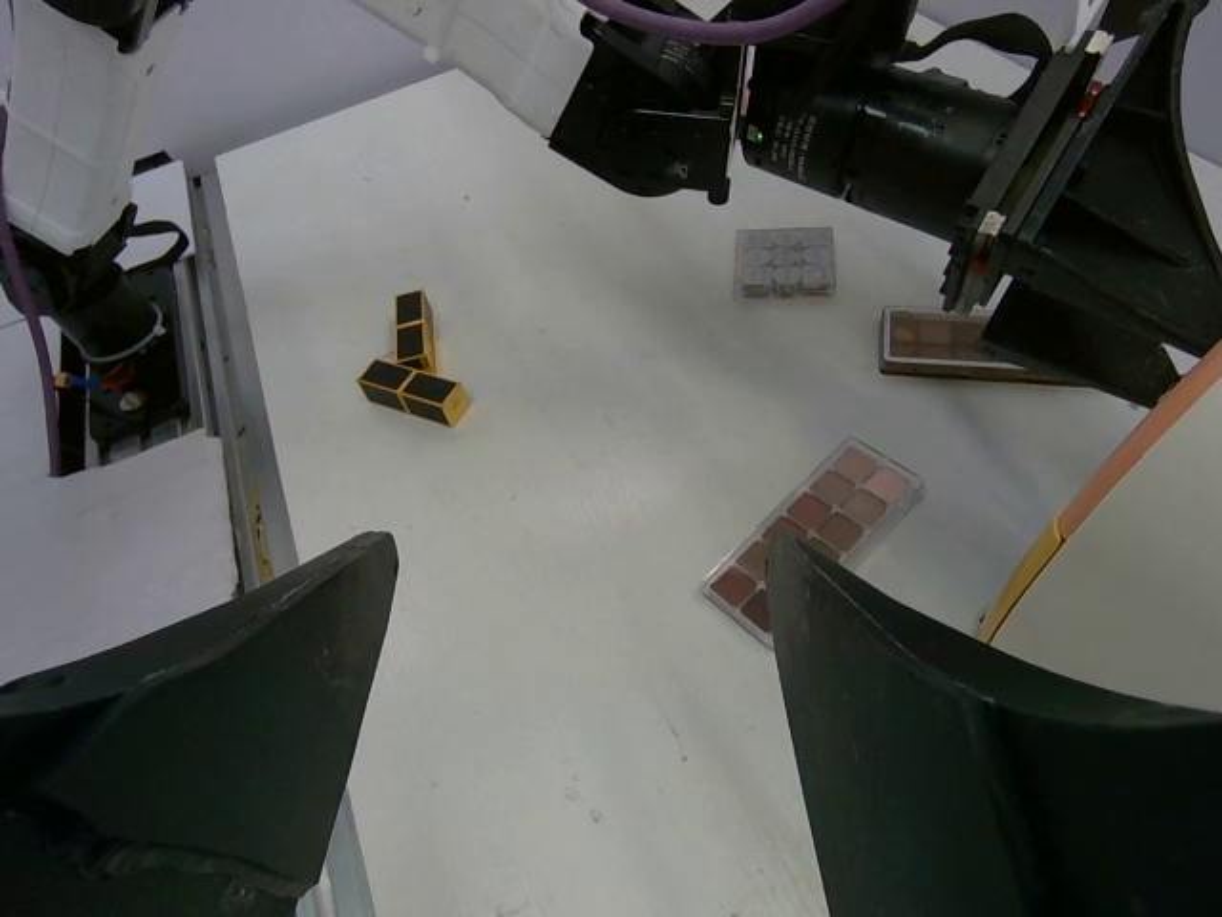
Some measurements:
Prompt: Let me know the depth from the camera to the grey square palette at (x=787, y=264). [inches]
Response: 21 in

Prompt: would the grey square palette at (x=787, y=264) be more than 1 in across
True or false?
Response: True

